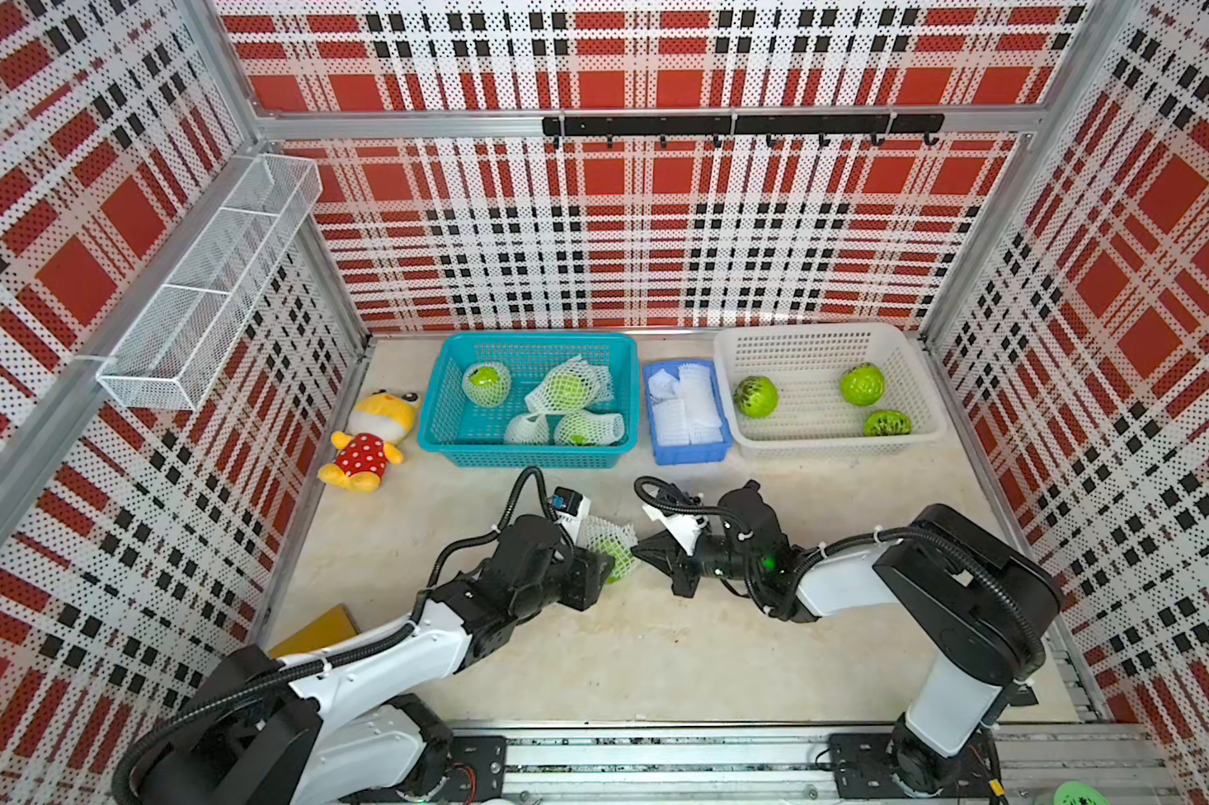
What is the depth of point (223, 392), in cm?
86.4
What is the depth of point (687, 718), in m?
0.79
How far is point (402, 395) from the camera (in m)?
1.07
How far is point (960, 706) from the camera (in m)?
0.57
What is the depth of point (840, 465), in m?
1.04
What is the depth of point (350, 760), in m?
0.54
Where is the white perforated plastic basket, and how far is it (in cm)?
(825, 418), 109.8 cm
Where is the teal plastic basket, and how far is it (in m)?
(538, 399), 1.000 m
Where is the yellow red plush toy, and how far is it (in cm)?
(384, 418), 101.4 cm
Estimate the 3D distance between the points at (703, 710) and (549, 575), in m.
0.29
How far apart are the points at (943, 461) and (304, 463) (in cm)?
113.0
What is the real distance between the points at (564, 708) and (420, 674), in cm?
30.3
